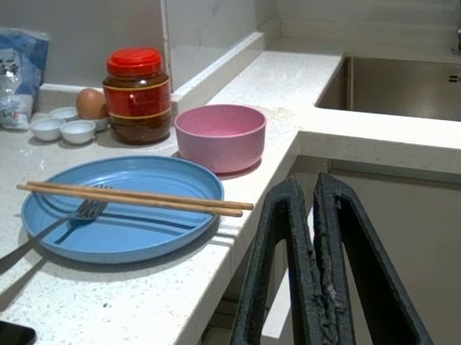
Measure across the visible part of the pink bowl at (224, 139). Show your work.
Physical size ≈ 10.3 cm
Edges: (177, 139), (264, 139)
Size in pixels = 264 - 177 = 87 px
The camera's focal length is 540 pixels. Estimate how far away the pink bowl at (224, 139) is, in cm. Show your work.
Depth = focal length * physical size / size in pixels = 540 * 10.3 / 87 = 63.9 cm
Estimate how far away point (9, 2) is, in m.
0.767
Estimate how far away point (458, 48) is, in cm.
118.0
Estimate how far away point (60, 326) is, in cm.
42.4
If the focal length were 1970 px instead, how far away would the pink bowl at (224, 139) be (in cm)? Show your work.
Depth = focal length * physical size / size in pixels = 1970 * 10.3 / 87 = 233.2 cm
